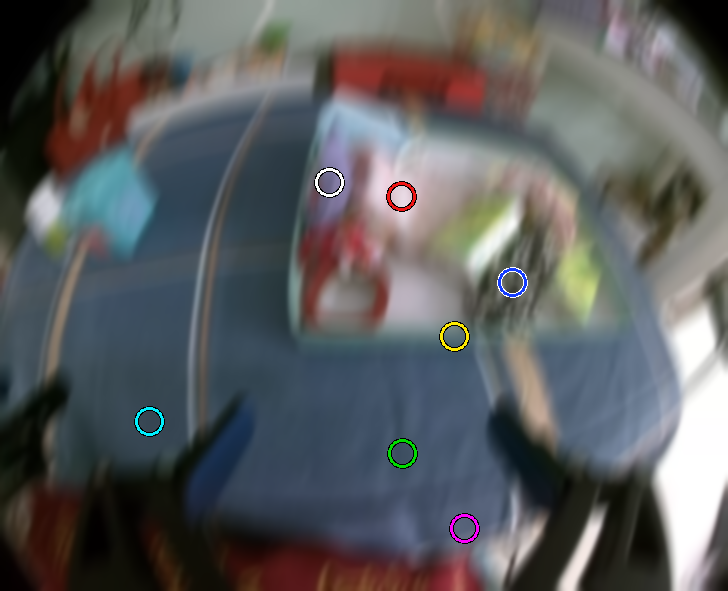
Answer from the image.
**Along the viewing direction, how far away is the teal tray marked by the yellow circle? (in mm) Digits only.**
172

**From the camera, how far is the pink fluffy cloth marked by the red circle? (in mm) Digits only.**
184

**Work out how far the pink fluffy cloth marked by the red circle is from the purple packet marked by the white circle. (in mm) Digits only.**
52

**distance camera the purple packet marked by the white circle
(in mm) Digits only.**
165

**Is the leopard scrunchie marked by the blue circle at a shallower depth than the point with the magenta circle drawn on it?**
nope

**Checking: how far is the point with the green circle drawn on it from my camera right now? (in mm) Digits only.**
155

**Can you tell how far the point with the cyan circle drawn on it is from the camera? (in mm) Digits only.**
142

